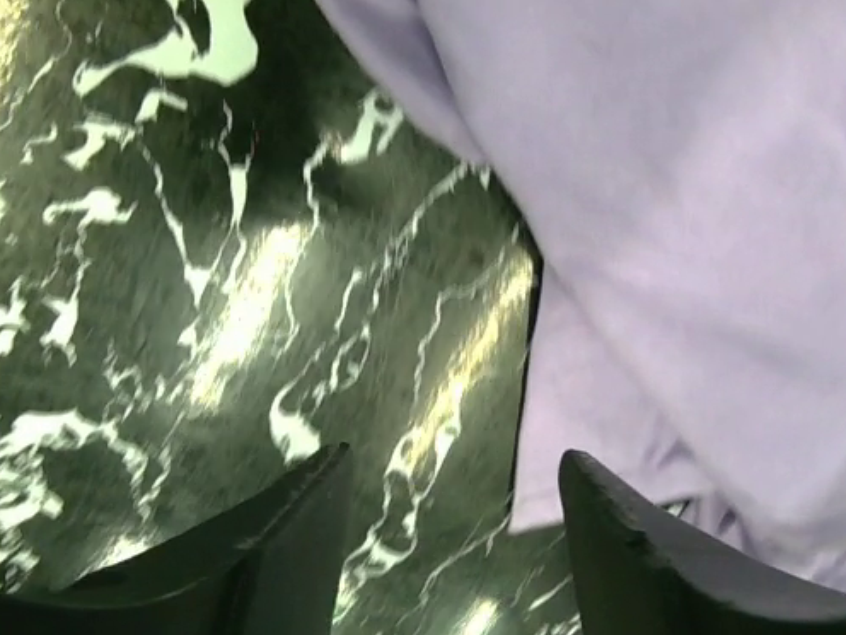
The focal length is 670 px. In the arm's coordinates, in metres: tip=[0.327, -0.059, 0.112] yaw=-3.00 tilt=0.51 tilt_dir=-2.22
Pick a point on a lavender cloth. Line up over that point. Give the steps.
Lavender cloth: at (753, 157)
Going straight down, the gripper lands at: (350, 298)
Gap right in the image ≈ 0.141 m
Gap up in the image ≈ 0.046 m
Image right, in the arm's axes = (cos(yaw), sin(yaw)) = (cos(-3.00), sin(-3.00)) = (-0.990, -0.141)
Image up, in the arm's axes = (-sin(yaw), cos(yaw)) = (0.141, -0.990)
Move = gap right * image right + gap up * image up = 0.141 * (-0.990, -0.141) + 0.046 * (0.141, -0.990) = (-0.133, -0.065) m
Target = tip + move = (0.327, -0.059) + (-0.133, -0.065) = (0.194, -0.124) m
Distance to move = sqrt((-0.133)^2 + (-0.065)^2) = 0.148 m
Lined up to begin with (within 0.02 m)? 0.148 >= 0.02, so no
